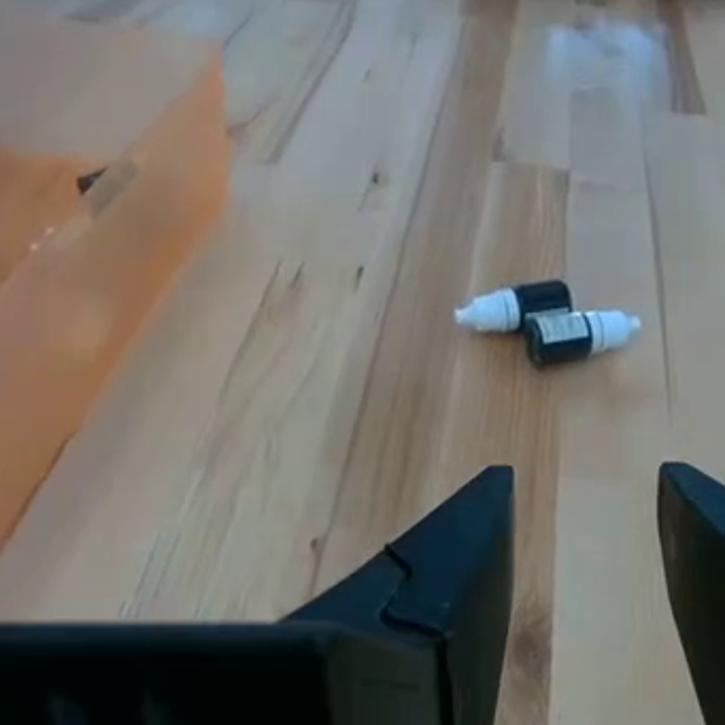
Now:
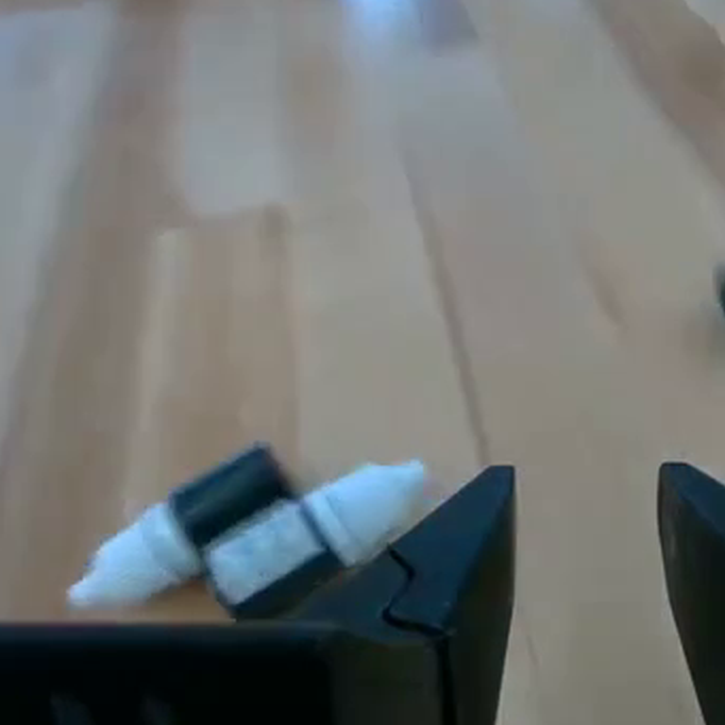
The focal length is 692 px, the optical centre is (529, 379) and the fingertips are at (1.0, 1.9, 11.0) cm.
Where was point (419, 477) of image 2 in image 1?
[636, 329]
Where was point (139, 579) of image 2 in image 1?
[494, 318]
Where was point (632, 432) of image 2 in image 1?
out of view
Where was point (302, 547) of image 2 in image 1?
[579, 331]
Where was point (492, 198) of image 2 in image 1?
[694, 211]
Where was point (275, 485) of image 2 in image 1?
[566, 301]
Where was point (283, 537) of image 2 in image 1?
[572, 323]
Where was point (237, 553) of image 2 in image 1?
[548, 321]
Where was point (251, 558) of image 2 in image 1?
[556, 325]
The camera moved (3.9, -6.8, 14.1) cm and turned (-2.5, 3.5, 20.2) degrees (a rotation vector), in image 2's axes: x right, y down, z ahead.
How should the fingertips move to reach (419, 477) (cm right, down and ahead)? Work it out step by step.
Match in image 1: (636, 329)
Lens distortion: small
Corrected for the turn = (636, 329) rotated by (2.5, -3.5, -20.2) degrees = (565, 273)
Disparity in y = 273 − 477 = -204 px
Pixels from centre = 273 − 379 = -106 px
Depth = (focal length × move down − pixels from centre × move ahead) / disparity = (692 × (-6.8) − (-106) × 14.1) / (-204) = (-4705.6 − (-1494.6)) / (-204) = -3211 / (-204) = 15.7 cm
Right of the camera = (x − centre x) × depth / focal length = (419 − 529) × 15.7 / 692 = -2.5 cm
Down from the camera = (y − centre y) × depth / focal length = (477 − 379) × 15.7 / 692 = 2.2 cm
Offset = (right, down, depth) − fingertips = (-2.5, 2.2, 15.7) − (1.0, 1.9, 11.0) = (-3.5, 0.3, 4.7) cm
Between the fingers? no
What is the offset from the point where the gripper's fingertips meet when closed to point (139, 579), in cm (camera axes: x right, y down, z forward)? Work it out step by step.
Match in image 1: (494, 318)
Lens distortion: small
Corrected for the turn = (494, 318) rotated by (2.5, -3.5, -20.2) degrees = (428, 311)
Disparity in x = 428 − 139 = 289 px
Pixels from centre = 428 − 529 = -101 px
Depth = (focal length × move right − pixels from centre × move ahead) / disparity = (692 × 3.9 − (-101) × 14.1) / 289 = (2698.8 − (-1424.1)) / 289 = 4122.9 / 289 = 14.3 cm
Right of the camera ≈ -8.2 cm
Down from the camera ≈ 4.2 cm
Offset = (right, down, depth) − fingertips = (-8.2, 4.2, 14.3) − (1.0, 1.9, 11.0) = (-9.2, 2.3, 3.3) cm
Between the fingers? no
